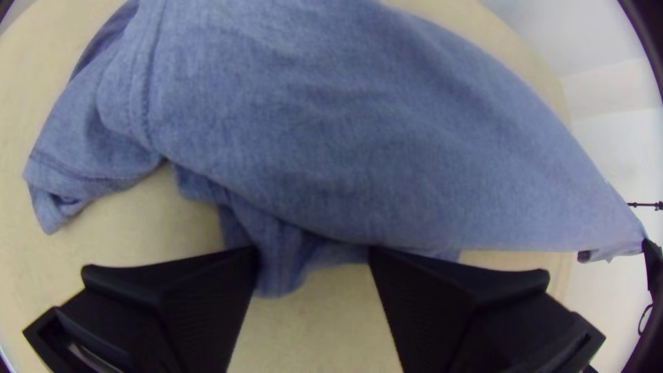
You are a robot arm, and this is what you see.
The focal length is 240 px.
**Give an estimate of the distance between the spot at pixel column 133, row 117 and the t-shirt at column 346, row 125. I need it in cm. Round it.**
approx. 11 cm

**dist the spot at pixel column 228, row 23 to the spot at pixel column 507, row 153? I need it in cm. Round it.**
approx. 21 cm

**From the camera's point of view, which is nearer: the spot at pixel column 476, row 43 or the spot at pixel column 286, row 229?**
the spot at pixel column 286, row 229

